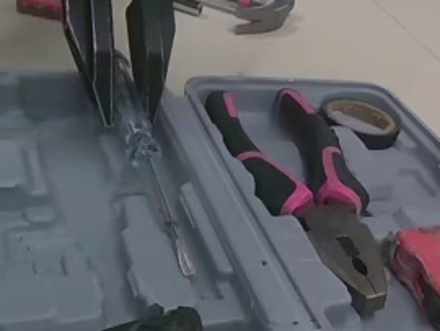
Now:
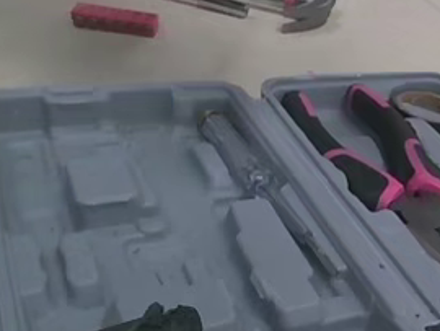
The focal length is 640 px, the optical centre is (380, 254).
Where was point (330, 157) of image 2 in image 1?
[242, 159]
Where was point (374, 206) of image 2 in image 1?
[277, 211]
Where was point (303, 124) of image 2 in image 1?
[222, 125]
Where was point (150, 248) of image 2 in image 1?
[32, 238]
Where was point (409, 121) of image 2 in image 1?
[334, 129]
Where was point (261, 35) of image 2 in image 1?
[203, 33]
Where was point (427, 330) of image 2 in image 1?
out of view
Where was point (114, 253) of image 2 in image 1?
out of view
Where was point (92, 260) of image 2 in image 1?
out of view
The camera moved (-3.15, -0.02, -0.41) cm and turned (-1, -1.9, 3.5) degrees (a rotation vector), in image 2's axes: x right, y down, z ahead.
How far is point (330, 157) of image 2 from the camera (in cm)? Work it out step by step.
Same point in image 1: (242, 159)
Lens distortion: small
Without the rotation = (242, 159) rotated by (1, 1.9, -3.5) degrees = (258, 156)
Parallax in x = 258 - 330 = -72 px
Pixels from centre = 258 - 380 = -122 px
Depth = (focal length · move right - pixels from centre · move ahead) / parallax = (640 · (-3.15) - (-122) · (-0.41)) / (-72) = (-2016 - 50.02) / (-72) = -2066.02 / (-72) = 28.7 cm
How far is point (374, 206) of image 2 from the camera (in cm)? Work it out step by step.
Same point in image 1: (277, 211)
Lens distortion: small
Without the rotation = (277, 211) rotated by (1, 1.9, -3.5) degrees = (296, 206)
Parallax in x = 296 - 374 = -78 px
Pixels from centre = 296 - 380 = -84 px
Depth = (focal length · move right - pixels from centre · move ahead) / parallax = (640 · (-3.15) - (-84) · (-0.41)) / (-78) = (-2016 - 34.44) / (-78) = -2050.44 / (-78) = 26.3 cm
